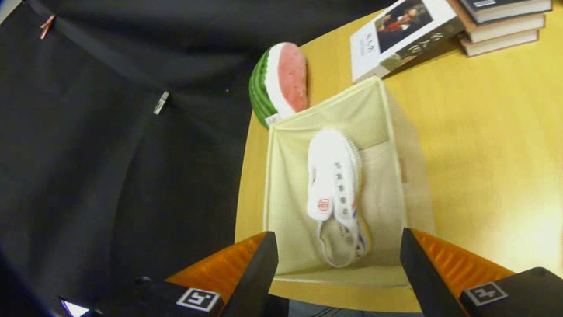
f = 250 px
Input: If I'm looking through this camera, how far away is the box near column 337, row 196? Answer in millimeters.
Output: 371
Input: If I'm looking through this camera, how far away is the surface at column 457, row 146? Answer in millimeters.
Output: 339
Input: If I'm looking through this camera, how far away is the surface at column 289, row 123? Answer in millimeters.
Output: 387
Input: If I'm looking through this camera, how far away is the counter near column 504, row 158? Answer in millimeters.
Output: 274
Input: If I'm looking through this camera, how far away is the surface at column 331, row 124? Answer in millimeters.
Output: 376
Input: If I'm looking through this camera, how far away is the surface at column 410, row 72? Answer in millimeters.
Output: 445
